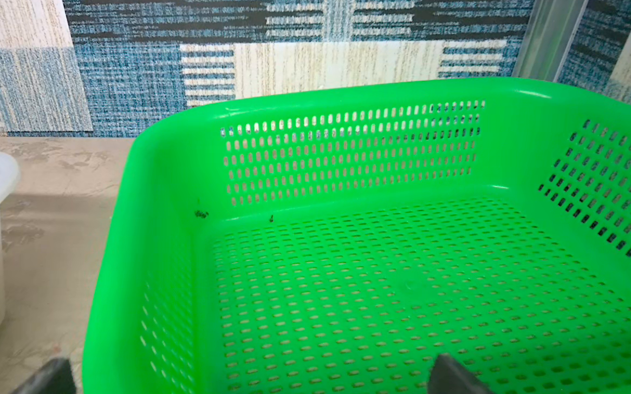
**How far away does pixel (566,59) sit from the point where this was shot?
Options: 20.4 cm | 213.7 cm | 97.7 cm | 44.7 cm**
44.7 cm

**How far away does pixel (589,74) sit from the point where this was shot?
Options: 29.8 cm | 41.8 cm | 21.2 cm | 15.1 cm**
41.8 cm

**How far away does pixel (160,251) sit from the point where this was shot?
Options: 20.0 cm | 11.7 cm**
20.0 cm

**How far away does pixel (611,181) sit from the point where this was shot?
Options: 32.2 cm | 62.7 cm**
32.2 cm

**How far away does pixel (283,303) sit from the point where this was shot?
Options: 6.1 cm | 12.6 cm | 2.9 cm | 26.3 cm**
26.3 cm

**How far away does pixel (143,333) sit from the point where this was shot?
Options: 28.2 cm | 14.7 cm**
14.7 cm

